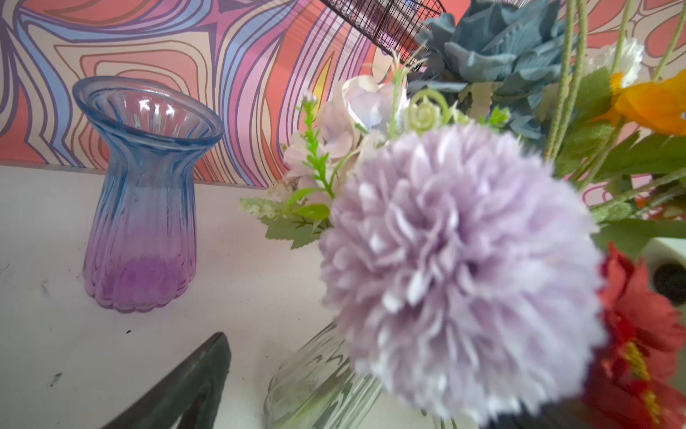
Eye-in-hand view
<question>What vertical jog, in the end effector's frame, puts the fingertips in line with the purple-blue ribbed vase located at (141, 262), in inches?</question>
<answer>2.7 down</answer>
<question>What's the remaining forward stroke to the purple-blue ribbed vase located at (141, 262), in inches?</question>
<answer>5.5</answer>
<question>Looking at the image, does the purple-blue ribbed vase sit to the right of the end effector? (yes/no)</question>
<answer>No.</answer>
